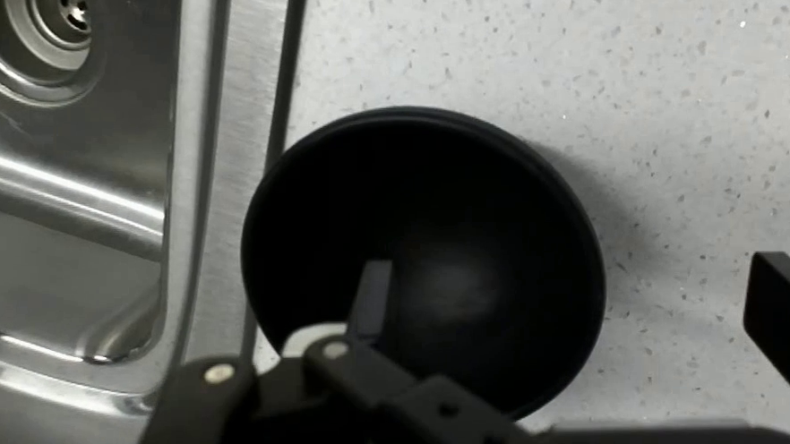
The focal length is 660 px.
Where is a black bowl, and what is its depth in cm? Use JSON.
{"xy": [448, 216], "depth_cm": 25.3}
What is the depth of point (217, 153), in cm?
27.1
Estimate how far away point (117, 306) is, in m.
0.37
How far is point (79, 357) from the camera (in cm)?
34.2
